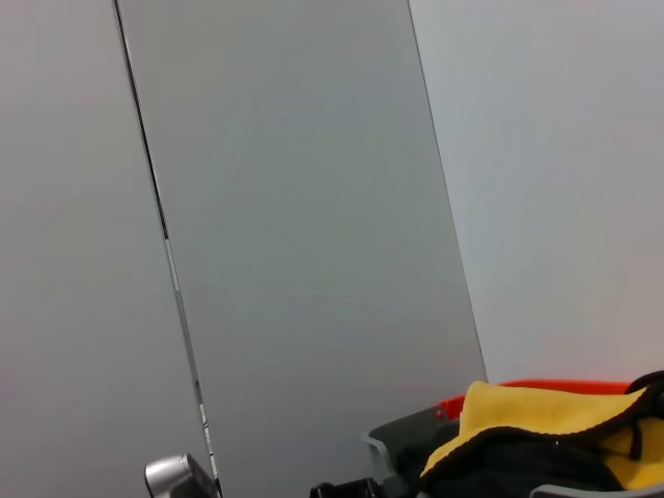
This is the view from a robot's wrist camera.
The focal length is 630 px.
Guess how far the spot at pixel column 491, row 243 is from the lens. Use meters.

0.826 meters

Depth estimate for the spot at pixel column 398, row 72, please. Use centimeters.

87.4 centimeters

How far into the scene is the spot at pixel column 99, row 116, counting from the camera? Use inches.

30.1 inches

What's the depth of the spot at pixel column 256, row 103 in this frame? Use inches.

32.1 inches

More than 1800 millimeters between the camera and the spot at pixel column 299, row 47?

No

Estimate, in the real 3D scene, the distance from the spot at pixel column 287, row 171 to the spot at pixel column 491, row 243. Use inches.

11.1 inches

